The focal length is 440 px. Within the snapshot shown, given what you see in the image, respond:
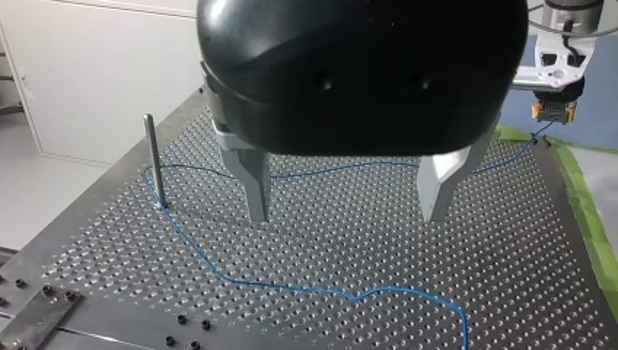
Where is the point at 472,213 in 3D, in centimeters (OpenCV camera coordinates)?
(26.5, 4.1, 74.1)

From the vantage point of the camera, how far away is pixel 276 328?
1.718 feet

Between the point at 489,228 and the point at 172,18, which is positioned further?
the point at 172,18

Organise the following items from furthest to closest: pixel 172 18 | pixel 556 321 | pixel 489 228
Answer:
pixel 172 18, pixel 489 228, pixel 556 321

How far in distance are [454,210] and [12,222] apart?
5.282 feet

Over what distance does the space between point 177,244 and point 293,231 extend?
169mm

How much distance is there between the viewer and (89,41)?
1.600 metres

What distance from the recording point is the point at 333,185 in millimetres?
777

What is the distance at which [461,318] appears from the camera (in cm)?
55.9

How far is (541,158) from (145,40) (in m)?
1.315

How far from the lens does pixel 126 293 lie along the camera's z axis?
549 mm

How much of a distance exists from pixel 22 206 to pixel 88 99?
1.568ft

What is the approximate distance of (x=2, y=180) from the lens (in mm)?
1817

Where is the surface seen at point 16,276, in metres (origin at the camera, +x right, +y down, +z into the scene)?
(-0.373, 0.110, 0.557)

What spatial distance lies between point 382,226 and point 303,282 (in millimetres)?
175

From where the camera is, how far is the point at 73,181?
6.067 ft

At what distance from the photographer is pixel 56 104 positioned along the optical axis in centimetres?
179.6

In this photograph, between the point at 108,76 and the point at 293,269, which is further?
the point at 108,76

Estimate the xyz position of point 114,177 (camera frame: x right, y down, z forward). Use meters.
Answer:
(-0.336, -0.020, 0.748)

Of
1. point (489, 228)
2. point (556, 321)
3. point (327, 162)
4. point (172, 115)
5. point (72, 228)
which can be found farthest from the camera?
point (172, 115)

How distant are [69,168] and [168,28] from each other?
0.835 m

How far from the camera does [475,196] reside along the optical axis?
2.576 ft

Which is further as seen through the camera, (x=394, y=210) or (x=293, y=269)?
(x=394, y=210)
